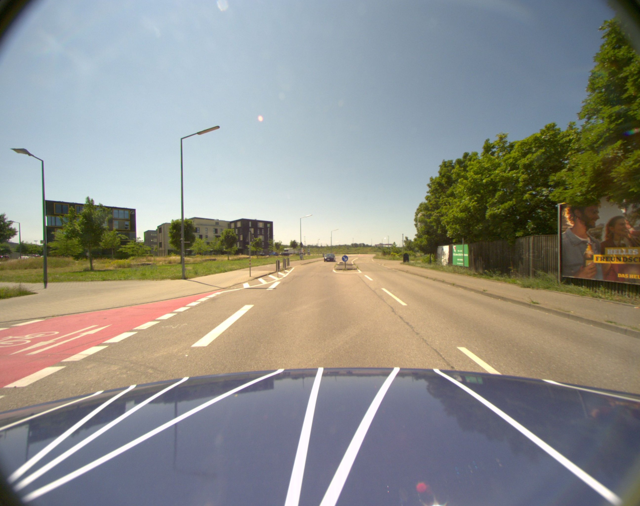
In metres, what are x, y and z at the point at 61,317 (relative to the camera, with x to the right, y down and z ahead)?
(-7.41, 1.77, 6.41)

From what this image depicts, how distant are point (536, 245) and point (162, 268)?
98.2 ft

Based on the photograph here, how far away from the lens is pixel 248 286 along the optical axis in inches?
449

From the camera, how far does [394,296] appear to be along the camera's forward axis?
8.29m

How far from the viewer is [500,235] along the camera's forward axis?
39.1 feet

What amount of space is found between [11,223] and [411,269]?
209ft

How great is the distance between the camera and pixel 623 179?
4324 mm

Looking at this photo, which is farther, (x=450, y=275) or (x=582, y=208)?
(x=450, y=275)

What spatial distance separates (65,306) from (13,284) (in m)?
11.0

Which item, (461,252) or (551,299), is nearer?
(551,299)

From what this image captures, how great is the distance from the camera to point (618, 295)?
6.53 meters

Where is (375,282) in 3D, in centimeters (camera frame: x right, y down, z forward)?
(290, 143, 1190)

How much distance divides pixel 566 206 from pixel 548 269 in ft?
7.95

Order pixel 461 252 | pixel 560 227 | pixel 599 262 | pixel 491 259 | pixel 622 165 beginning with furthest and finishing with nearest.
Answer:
pixel 461 252 → pixel 491 259 → pixel 560 227 → pixel 599 262 → pixel 622 165

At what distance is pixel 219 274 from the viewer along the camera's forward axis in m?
16.8

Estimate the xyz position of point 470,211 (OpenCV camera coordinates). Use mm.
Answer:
(8350, -2462, 12605)

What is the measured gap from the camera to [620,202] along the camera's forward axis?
17.9 feet

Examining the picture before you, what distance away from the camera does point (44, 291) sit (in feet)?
35.5

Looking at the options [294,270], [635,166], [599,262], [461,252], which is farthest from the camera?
[294,270]

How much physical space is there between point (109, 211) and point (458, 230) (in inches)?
1213

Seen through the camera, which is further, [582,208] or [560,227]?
[560,227]

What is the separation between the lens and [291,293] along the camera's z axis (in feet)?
30.4

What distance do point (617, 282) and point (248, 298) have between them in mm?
11449
